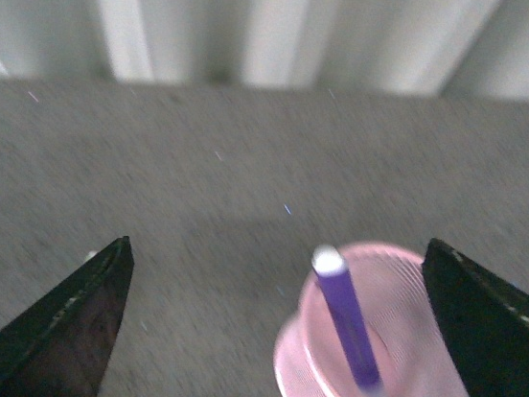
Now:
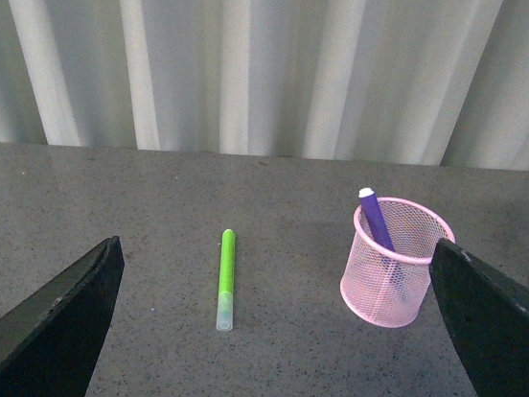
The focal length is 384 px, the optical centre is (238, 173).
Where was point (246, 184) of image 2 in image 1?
[145, 143]
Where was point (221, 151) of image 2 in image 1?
[114, 74]
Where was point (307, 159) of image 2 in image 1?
[246, 88]
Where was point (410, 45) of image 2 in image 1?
out of view
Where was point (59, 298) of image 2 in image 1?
on the gripper
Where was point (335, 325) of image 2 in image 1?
out of view
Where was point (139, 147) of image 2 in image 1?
out of view
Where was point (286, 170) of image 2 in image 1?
[211, 110]
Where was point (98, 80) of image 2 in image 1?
out of view
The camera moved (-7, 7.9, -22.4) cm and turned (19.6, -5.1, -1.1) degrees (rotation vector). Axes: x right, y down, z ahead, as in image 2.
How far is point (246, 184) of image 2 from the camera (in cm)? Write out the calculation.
Same point in image 1: (145, 143)
Lens distortion: small
With the camera's turn undone = (145, 143) rotated by (-19.6, 5.1, 1.1) degrees = (178, 275)
Disparity in y = 275 − 184 = 91 px
Pixels from centre = 275 − 173 = 102 px
Depth = (focal length × move down − pixels from centre × move ahead) ÷ disparity = (384 × 7.9 − 102 × (-22.4)) ÷ 91 = (3033.6 − (-2284.8)) ÷ 91 = 5318.4 ÷ 91 = 58.4 cm
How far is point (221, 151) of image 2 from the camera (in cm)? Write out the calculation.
Same point in image 1: (114, 74)
Lens distortion: small
With the camera's turn undone = (114, 74) rotated by (-19.6, 5.1, 1.1) degrees = (155, 206)
Disparity in x = 155 − 221 = -66 px
Pixels from centre = 155 − 238 = -83 px
Depth = (focal length × move right − pixels from centre × move ahead) ÷ disparity = (384 × (-7) − (-83) × (-22.4)) ÷ (-66) = (-2688 − 1859.2) ÷ (-66) = -4547.2 ÷ (-66) = 68.9 cm
